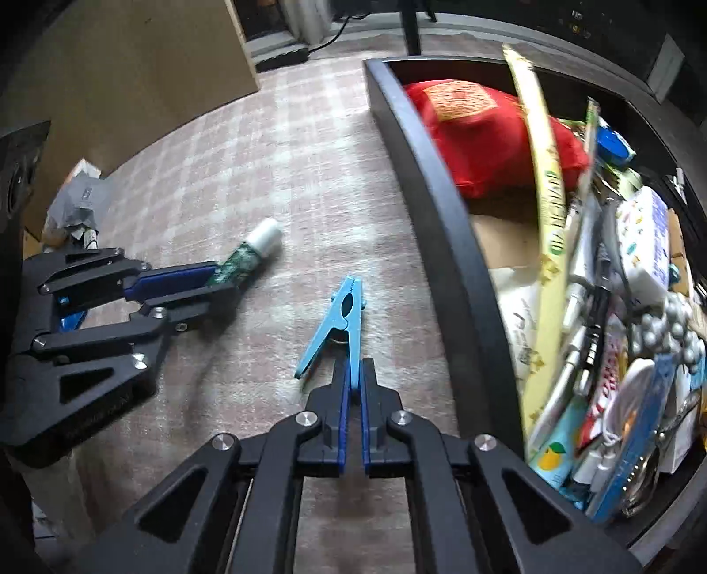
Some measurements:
What distance separates the blue clothespin at <343, 318> from the long yellow packet at <546, 177>? Reply in plain English.

From the blue clothespin at <343, 318> to the long yellow packet at <546, 177> it is 0.117 meters.

Which lies at the greater depth: the red pouch at <482, 133> or the long yellow packet at <546, 177>? Reply in plain English.

In terms of distance to the camera, between the red pouch at <482, 133> and the long yellow packet at <546, 177> the larger belongs to the red pouch.

Report the depth value at the blue clothespin at <343, 318>. Reply in plain English.

The camera's distance to the blue clothespin at <343, 318> comes out to 0.123 meters.

